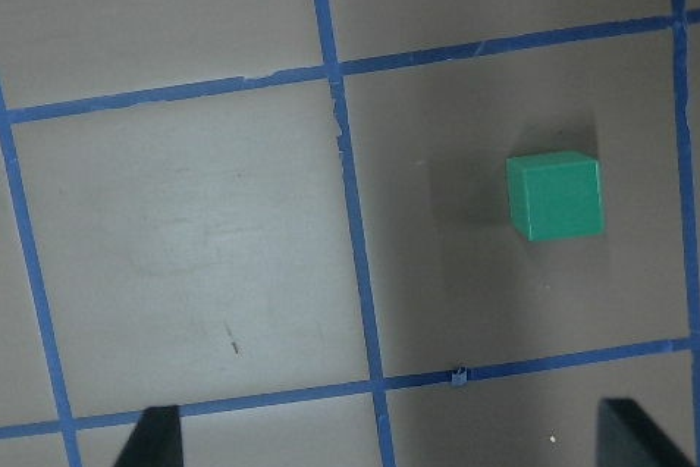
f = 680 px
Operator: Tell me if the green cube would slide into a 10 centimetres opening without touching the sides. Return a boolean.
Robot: true
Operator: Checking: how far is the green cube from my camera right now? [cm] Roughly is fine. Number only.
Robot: 44
